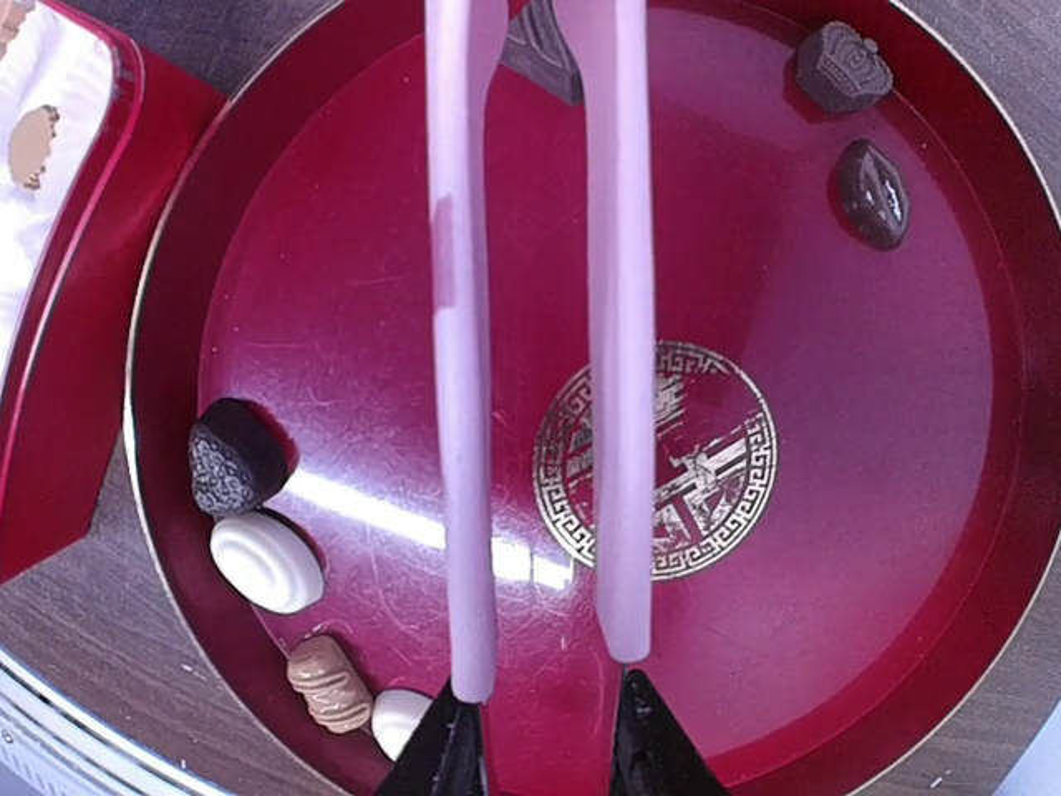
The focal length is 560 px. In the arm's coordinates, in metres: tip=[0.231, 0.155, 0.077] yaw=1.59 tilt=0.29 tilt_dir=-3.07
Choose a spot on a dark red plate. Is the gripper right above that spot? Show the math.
Dark red plate: at (859, 468)
Spot straight below the gripper: (550, 555)
Offset right in the picture ≈ 0.095 m
Offset up in the picture ≈ 0.021 m
Picture right, in the arm's axes = (cos(yaw), sin(yaw)) = (cos(1.59), sin(1.59)) = (-0.019, 1.000)
Picture up, in the arm's axes = (-sin(yaw), cos(yaw)) = (-1.000, -0.019)
Move = offset right × picture right + offset up × picture up = 0.095 × (-0.019, 1.000) + 0.021 × (-1.000, -0.019) = (-0.023, 0.095) m
Target = tip + move = (0.231, 0.155) + (-0.023, 0.095) = (0.208, 0.250) m
Length of the move = √((-0.023)² + 0.095²) = 0.098 m
Lined up (within 0.02 m)? 0.098 ≥ 0.02, so no
